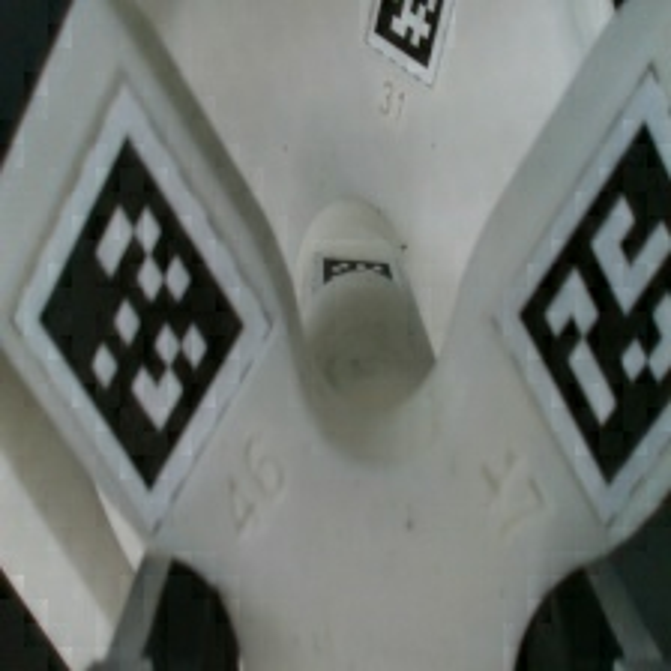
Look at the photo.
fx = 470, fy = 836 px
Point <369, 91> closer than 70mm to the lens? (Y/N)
N

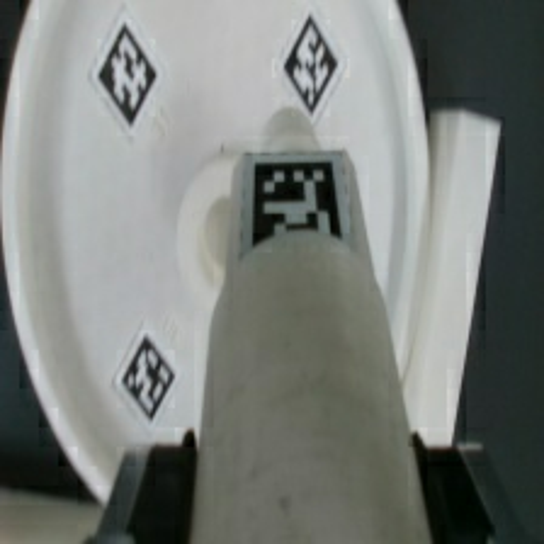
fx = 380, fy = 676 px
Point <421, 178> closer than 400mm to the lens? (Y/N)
Y

